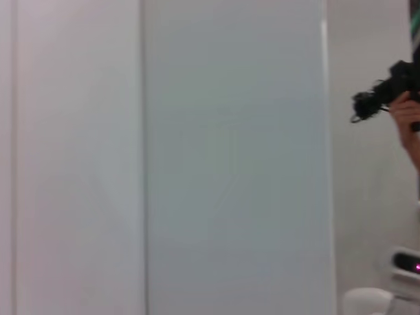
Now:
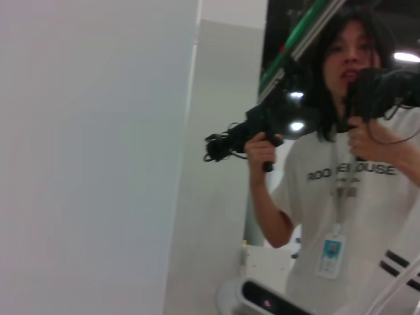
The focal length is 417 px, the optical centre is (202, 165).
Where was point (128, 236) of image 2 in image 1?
[287, 215]
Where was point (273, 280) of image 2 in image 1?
out of view
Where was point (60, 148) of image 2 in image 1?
[216, 147]
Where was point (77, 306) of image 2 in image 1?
[254, 277]
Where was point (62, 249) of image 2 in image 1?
[233, 231]
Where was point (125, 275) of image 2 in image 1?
[290, 248]
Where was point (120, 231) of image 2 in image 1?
[279, 211]
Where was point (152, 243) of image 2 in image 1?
[310, 218]
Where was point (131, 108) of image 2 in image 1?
[269, 99]
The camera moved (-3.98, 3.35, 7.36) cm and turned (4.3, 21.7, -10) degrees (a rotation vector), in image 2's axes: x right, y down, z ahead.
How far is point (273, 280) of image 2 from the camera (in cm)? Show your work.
Same point in image 1: out of view, so can't triangulate
Depth ≈ 175.4 cm
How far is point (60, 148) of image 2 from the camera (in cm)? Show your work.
Same point in image 1: (216, 147)
Lens distortion: small
With the camera's turn undone = (216, 147) rotated by (-4.3, -21.7, 10) degrees = (53, 167)
Disparity in y = 167 - 148 = 19 px
Pixels from centre = 167 - 165 = 2 px
Depth = (focal length · move down - pixels from centre · move ahead) / disparity = (417 · 3.35 - 2 · 7.36) / 19 = (1396.95 - 14.72) / 19 = 1382.23 / 19 = 72.7 cm
